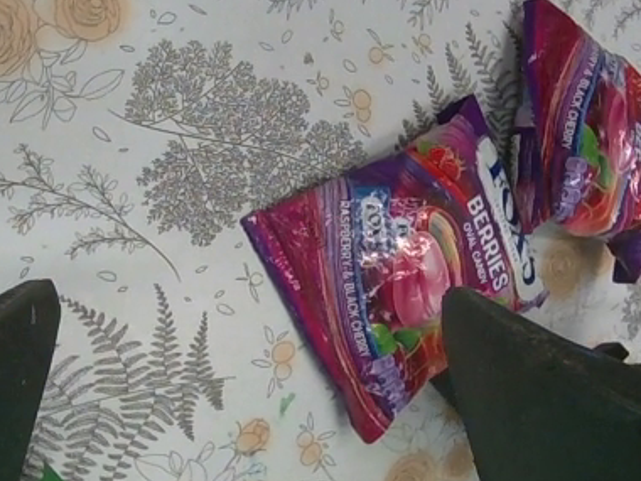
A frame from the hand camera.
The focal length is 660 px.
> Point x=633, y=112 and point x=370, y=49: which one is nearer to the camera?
Point x=370, y=49.
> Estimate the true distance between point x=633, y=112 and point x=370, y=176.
18.9 cm.
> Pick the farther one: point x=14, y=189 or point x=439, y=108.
Point x=439, y=108.
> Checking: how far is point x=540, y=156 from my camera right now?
36.5 cm.
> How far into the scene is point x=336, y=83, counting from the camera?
32.5 cm.
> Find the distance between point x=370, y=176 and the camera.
32.3 cm.
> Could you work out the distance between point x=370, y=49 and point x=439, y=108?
5.6 cm.
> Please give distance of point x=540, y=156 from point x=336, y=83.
12.0 cm.
